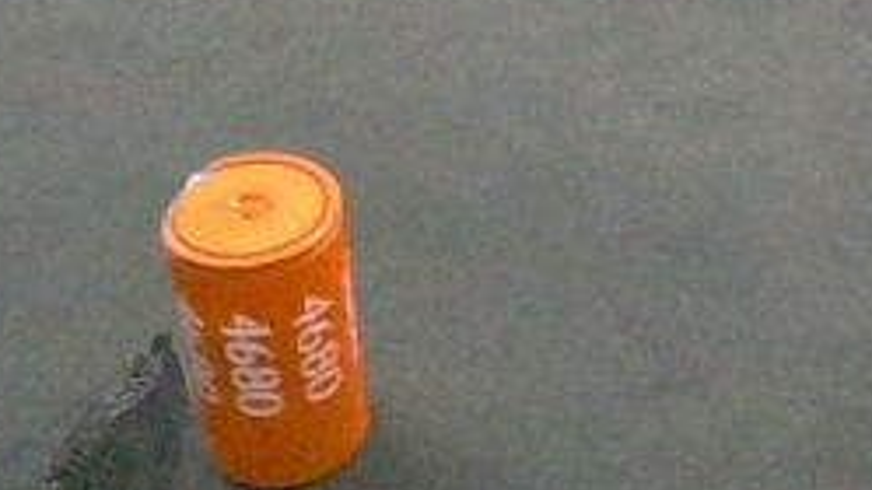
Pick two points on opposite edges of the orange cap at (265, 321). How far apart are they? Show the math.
Real size ~ 4.3 cm
Edge pixels: (182, 332), (356, 311)
Apparent size = sqrt((356 - 182)**2 + (332 - 311)**2) = 175 px
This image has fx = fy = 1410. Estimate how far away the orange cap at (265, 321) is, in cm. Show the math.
Distance = focal length * real size / apparent size = 1410 * 4.3 / 175 = 34.6 cm
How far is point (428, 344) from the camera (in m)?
0.428
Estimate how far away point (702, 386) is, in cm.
41.4
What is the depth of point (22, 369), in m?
0.415
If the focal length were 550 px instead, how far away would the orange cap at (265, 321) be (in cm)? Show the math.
Distance = focal length * real size / apparent size = 550 * 4.3 / 175 = 13.5 cm
